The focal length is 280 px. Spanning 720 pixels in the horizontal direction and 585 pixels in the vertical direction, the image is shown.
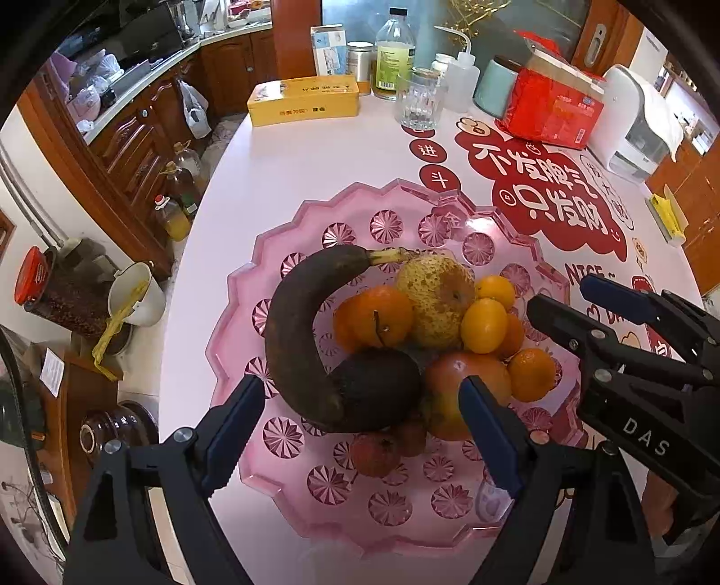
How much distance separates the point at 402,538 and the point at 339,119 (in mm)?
519

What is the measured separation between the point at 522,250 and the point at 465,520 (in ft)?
0.70

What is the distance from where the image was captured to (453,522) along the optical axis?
128 mm

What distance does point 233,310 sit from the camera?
0.582ft

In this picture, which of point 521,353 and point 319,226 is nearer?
point 521,353

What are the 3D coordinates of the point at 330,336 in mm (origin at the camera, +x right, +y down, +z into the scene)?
(-23, 25, 222)

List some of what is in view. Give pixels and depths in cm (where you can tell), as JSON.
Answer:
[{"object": "reddish apple", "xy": [448, 393], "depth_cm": 15.5}, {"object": "pink table", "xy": [293, 180], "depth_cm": 31.3}, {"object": "glass", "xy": [419, 104]}, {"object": "small red fruit", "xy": [376, 452], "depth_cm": 14.8}, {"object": "yellow tin", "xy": [306, 99], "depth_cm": 34.5}, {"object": "white appliance", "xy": [639, 122]}]

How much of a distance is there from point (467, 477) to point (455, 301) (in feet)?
0.42

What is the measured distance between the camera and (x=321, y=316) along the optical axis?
0.22m

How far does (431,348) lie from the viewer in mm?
199

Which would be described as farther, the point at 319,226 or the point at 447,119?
the point at 447,119

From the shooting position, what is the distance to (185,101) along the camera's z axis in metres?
1.01

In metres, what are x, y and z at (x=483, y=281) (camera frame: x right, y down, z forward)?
(0.099, -0.018, 0.203)

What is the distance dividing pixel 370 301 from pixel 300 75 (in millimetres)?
541

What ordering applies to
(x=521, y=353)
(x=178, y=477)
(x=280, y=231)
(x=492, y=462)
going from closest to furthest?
(x=178, y=477) → (x=492, y=462) → (x=521, y=353) → (x=280, y=231)

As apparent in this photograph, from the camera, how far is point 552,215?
1.038 feet

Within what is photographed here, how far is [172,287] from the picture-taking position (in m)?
1.04

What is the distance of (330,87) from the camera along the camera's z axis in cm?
34.9
